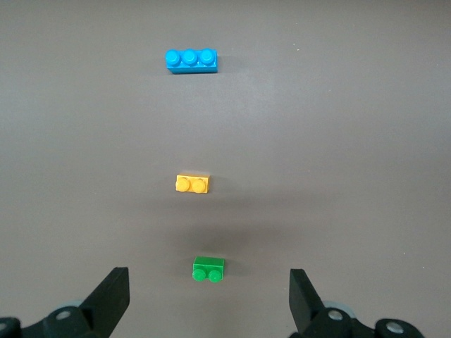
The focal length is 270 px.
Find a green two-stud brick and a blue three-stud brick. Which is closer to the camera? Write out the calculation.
Green two-stud brick: at (209, 270), depth ≈ 55.9 cm
Blue three-stud brick: at (192, 60), depth ≈ 50.5 cm
Compare the depths: 50.5 < 55.9
Closer to the camera: blue three-stud brick
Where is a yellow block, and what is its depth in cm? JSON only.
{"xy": [192, 184], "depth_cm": 52.8}
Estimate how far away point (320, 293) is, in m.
0.599
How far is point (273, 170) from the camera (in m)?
0.567
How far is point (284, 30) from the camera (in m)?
0.530
